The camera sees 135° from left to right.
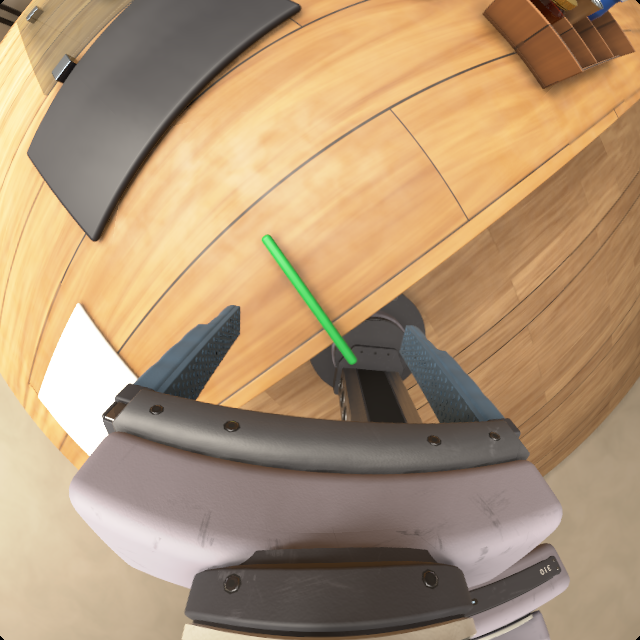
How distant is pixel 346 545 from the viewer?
3.8cm

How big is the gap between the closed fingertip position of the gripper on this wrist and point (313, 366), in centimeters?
89.0

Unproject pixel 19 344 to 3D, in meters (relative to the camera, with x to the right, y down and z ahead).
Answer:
(-0.587, 0.048, 0.291)

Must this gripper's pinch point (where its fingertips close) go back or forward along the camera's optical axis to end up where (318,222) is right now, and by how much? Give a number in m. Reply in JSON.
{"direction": "forward", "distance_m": 0.035}

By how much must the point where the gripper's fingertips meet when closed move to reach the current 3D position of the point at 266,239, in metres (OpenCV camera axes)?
(-0.051, -0.082, 0.031)

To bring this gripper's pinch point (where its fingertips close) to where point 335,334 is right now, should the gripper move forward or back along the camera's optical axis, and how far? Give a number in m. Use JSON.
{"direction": "forward", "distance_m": 0.063}

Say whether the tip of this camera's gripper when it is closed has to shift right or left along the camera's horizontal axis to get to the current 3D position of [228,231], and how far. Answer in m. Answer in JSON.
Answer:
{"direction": "left", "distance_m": 0.091}

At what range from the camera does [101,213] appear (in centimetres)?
21.8

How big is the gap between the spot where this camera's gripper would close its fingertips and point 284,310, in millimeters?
77

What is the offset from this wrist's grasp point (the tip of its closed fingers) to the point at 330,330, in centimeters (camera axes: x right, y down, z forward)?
(0.8, 0.3, 6.1)

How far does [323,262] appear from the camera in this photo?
0.256 m

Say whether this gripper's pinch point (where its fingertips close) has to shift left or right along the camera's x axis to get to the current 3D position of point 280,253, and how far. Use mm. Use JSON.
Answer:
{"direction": "left", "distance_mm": 39}

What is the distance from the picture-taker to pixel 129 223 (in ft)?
0.777

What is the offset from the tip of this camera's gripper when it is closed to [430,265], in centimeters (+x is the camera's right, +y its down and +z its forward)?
(11.0, -6.3, 4.9)

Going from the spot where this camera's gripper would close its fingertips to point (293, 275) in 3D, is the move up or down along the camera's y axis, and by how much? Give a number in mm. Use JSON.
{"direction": "up", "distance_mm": 49}

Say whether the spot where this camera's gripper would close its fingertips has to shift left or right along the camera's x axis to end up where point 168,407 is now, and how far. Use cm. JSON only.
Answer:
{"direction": "left", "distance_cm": 4.7}

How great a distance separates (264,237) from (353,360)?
6.01 inches

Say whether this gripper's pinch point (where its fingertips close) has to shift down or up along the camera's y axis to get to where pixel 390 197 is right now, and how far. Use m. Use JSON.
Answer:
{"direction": "up", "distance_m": 0.125}
